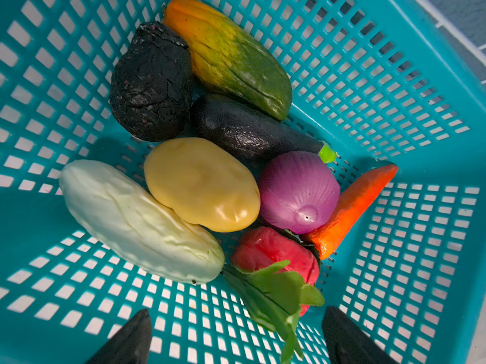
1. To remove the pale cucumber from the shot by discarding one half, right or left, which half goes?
left
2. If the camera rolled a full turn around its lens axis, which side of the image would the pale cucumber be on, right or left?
left
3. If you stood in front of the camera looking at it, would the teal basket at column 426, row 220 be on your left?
yes
